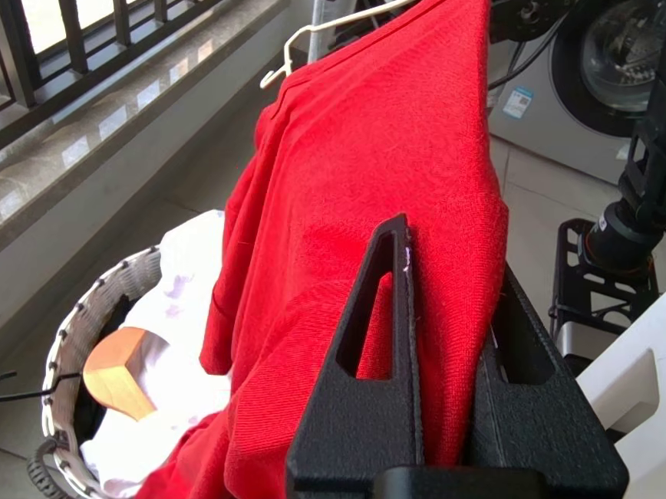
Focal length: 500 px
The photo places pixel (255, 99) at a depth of one hundred fifty-nine centimetres.
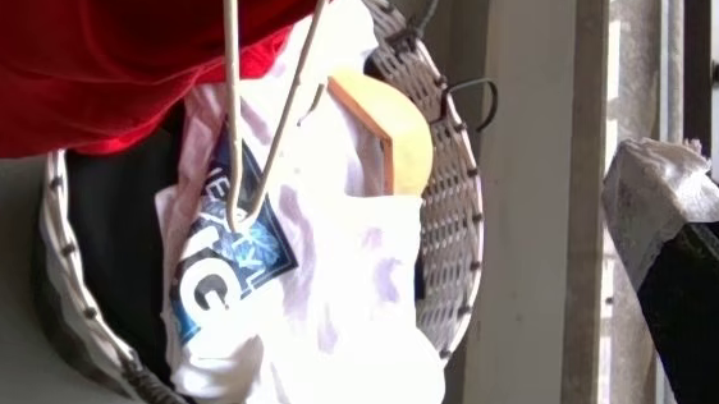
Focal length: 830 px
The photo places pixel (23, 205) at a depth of eighty-three centimetres.
